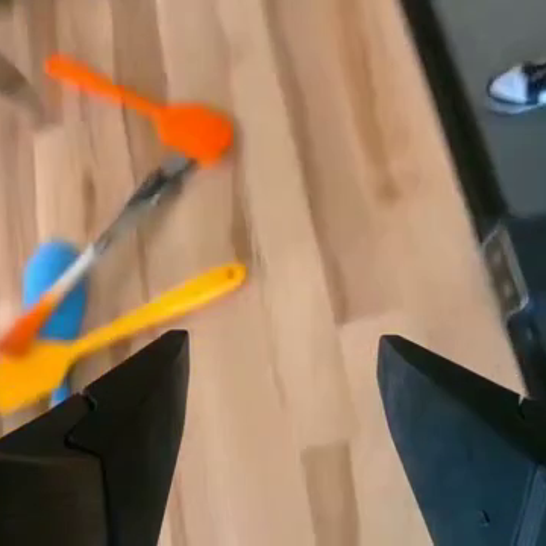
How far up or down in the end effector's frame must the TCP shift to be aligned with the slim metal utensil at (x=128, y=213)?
down by 2.5 cm

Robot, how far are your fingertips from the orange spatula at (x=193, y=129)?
29.3 cm

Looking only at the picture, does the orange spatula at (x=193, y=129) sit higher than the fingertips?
yes

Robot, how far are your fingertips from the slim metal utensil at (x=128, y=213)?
28.2 cm

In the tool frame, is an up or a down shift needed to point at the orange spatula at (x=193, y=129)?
up

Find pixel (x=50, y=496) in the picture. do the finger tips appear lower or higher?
higher

